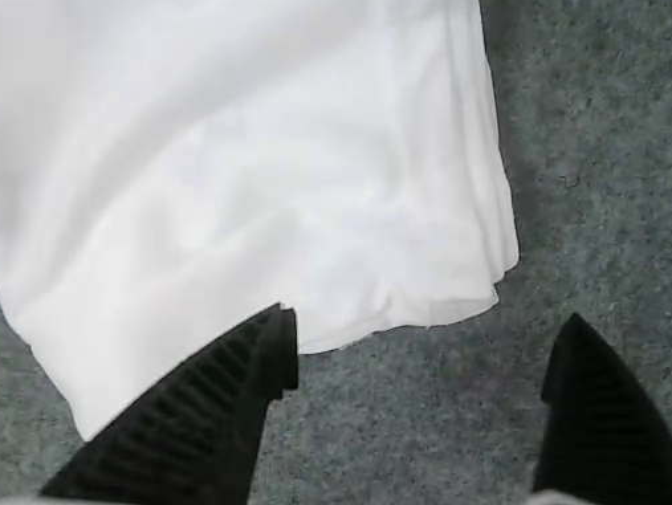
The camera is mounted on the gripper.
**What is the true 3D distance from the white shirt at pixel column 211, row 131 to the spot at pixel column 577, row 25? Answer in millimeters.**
114 millimeters.

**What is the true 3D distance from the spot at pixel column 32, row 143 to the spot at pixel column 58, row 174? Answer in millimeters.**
11 millimeters.

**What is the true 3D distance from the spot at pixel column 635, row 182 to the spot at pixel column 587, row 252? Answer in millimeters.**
27 millimeters.

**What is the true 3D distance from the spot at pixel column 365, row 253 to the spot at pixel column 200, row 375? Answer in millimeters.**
82 millimeters.

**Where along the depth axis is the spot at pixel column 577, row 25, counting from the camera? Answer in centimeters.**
18.2 centimeters.

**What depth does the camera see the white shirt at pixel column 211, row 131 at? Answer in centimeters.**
17.4 centimeters.

